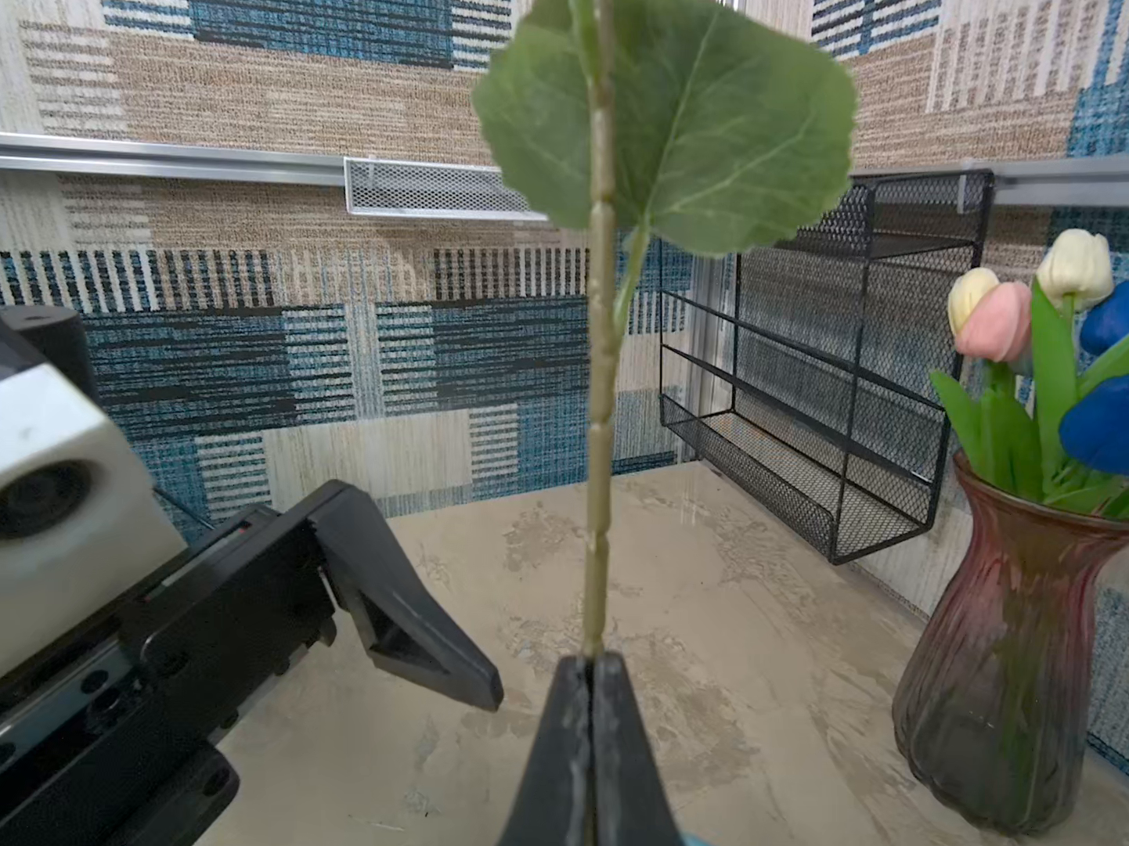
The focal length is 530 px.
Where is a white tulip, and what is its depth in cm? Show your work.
Position in the image: (1074, 268)
Endpoints: (1068, 229), (1079, 308)
Apparent span = sqrt((1079 - 1068)^2 + (308 - 229)^2) = 80 px
Actual span: about 4.4 cm
Depth = focal length * actual span / apparent span = 530 * 4.4 / 80 = 29.1 cm
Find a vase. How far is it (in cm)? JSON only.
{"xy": [990, 696], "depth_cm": 33.5}
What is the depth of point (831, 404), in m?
0.625
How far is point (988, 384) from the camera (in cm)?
31.8
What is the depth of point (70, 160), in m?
0.504
